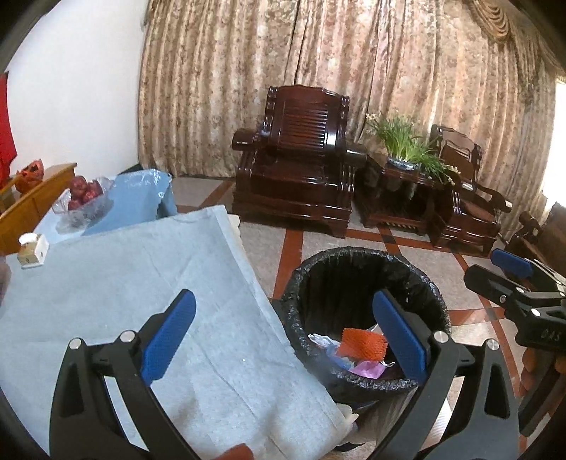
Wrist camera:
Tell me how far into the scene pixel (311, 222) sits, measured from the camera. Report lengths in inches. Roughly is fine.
It's 63 inches away.
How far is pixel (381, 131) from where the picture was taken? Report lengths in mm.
Close to 1471 millimetres.
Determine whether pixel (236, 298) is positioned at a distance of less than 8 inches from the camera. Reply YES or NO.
NO
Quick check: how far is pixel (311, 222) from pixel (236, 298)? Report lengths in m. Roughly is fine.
My estimate is 1.28 metres.
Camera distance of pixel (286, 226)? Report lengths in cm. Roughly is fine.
Approximately 153 centimetres.
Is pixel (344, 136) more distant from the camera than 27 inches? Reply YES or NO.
YES
